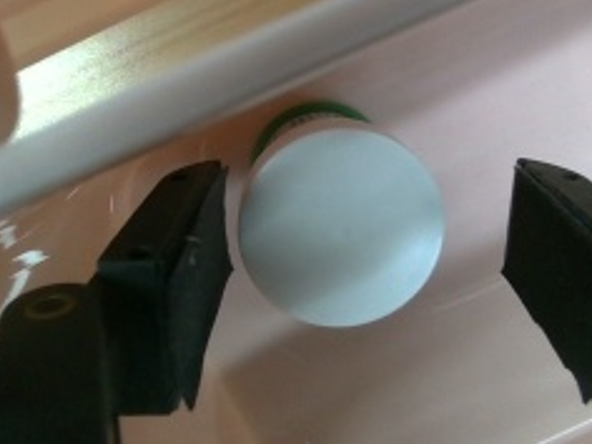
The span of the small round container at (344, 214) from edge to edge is 3.4 centimeters.
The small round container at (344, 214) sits 8.8 centimeters from the camera.
